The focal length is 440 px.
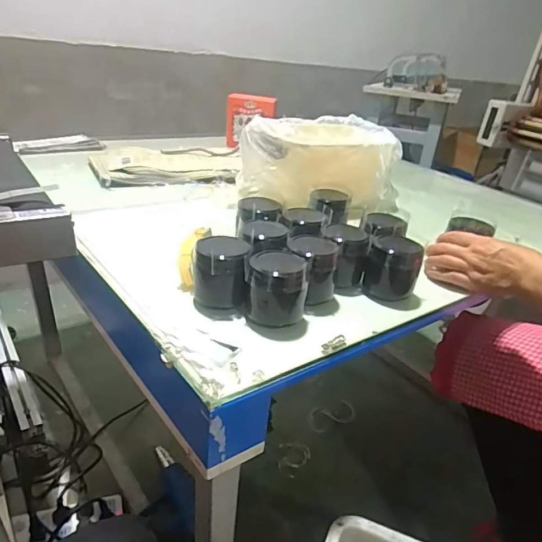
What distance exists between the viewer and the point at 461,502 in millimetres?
911

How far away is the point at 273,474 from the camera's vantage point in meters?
0.980

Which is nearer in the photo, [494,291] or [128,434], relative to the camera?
[494,291]

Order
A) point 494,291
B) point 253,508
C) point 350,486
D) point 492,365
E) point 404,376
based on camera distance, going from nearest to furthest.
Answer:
point 494,291 → point 492,365 → point 253,508 → point 350,486 → point 404,376

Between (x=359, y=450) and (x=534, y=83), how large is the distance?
1.027 metres

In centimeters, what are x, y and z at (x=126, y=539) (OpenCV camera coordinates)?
(-14.4, 26.8, 41.0)

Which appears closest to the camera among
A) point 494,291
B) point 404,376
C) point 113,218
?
point 494,291

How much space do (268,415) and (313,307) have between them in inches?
5.90

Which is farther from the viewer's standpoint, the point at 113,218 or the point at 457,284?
the point at 113,218

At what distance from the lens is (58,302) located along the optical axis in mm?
1501

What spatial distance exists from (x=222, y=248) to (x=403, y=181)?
2.980 ft

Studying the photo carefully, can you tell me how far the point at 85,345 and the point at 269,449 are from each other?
2.228 feet

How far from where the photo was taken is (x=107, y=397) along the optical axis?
44.82 inches

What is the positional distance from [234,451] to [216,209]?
470mm

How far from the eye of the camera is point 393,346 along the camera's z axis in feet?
4.648

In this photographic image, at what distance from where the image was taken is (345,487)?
0.987m

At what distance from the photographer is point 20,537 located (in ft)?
2.482

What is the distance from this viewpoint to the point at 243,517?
867 millimetres

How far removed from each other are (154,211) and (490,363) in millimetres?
607

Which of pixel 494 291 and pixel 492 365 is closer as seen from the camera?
pixel 494 291

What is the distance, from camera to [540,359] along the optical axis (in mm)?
624

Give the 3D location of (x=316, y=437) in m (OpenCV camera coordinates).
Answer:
(0.117, 0.432, 1.093)

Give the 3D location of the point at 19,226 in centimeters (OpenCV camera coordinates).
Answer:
(-26.0, -4.3, 46.6)
